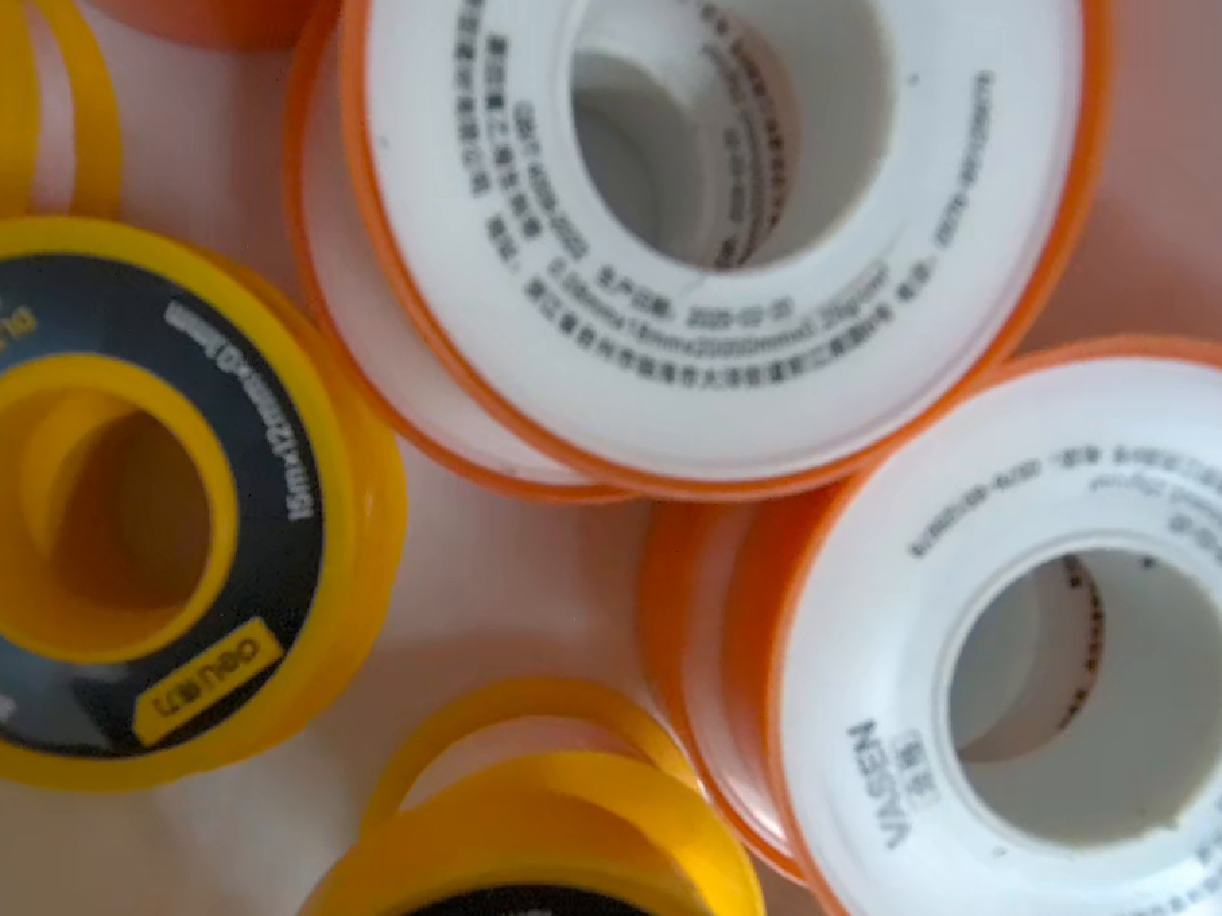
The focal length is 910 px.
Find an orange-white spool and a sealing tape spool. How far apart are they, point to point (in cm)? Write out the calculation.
Orange-white spool: at (1190, 703), depth ≈ 10.3 cm
Sealing tape spool: at (724, 7), depth ≈ 8.6 cm
Offset across the image ≈ 8.6 cm
Depth offset = 10.3 - 8.6 = 1.7 cm
Straight-line distance = √(offset across the image² + depth offset²) = √(8.6² + 1.7²) = 8.8 cm
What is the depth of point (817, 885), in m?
0.099
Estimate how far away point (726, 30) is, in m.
0.087
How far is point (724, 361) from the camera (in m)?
0.086
